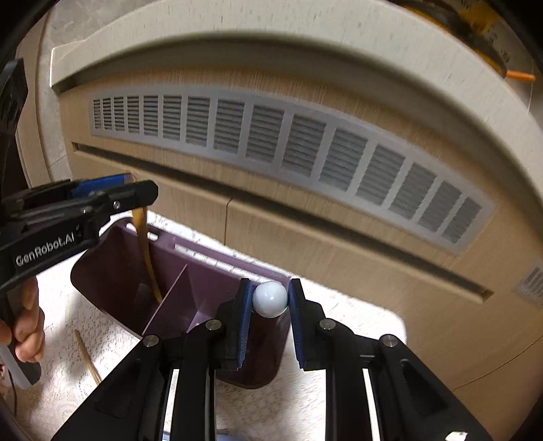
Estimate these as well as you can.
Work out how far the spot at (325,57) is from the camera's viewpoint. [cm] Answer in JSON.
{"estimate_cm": 12.0}
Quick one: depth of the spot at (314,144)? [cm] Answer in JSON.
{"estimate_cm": 17.2}
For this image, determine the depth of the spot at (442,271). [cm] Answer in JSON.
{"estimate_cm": 21.1}
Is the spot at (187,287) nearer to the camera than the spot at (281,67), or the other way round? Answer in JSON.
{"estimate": "spot at (281,67)"}
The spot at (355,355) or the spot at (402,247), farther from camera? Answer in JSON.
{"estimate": "spot at (402,247)"}
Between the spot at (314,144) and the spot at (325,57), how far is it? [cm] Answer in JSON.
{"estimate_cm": 8.2}
